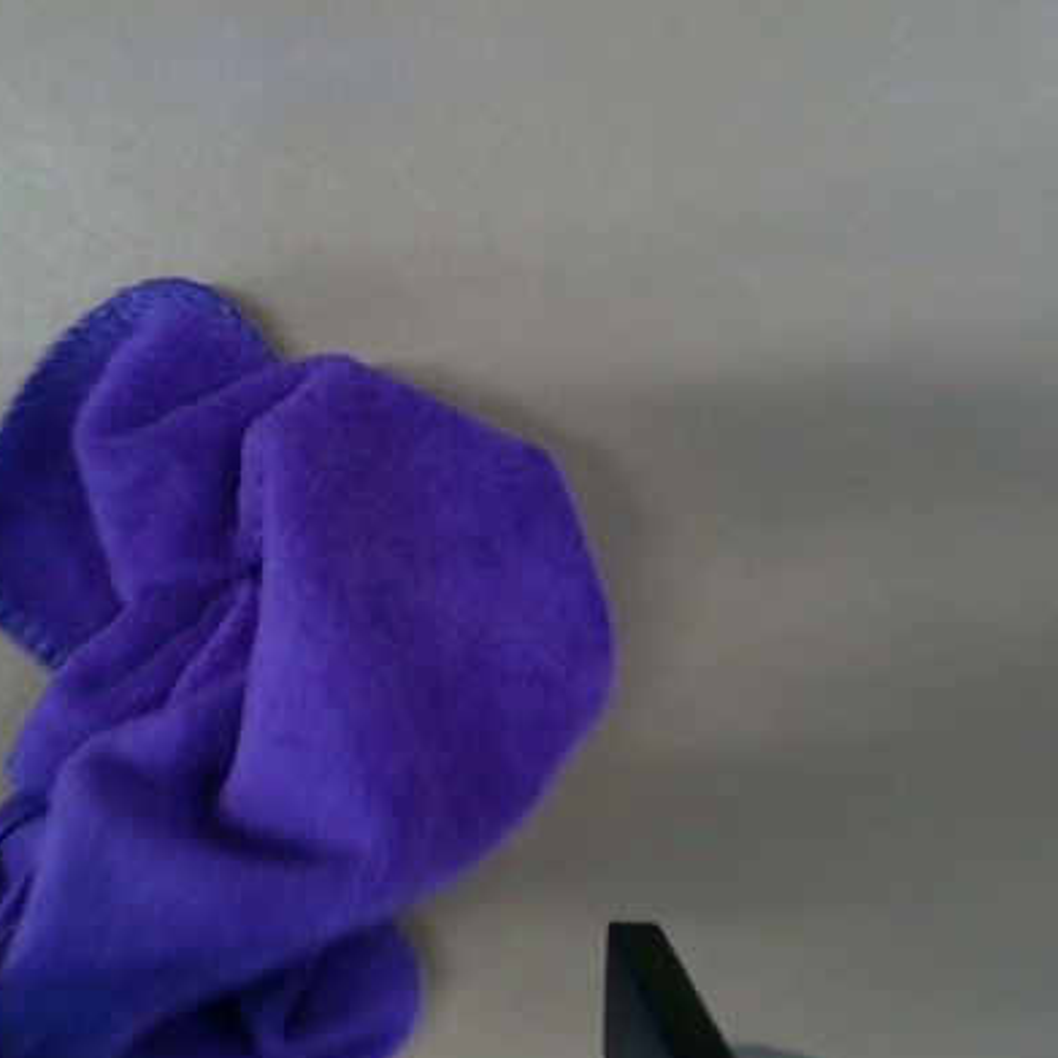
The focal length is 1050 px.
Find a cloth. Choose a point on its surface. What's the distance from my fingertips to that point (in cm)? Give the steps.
Where the fingertips would meet: pixel (308, 942), depth ≈ 16.4 cm
Cloth: pixel (290, 723), depth ≈ 14.1 cm
Ahead = object depth - fingertip depth = 14.1 - 16.4 = -2.3 cm
Right of the fingertips ≈ -0.1 cm
Down from the fingertips ≈ -3.8 cm
Total distance = √(ahead² + right² + down²) = √((-2.3)² + (-0.1)² + (-3.8)²) = 4.4 cm
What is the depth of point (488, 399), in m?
0.192
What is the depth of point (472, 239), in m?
0.186
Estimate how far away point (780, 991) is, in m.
0.217
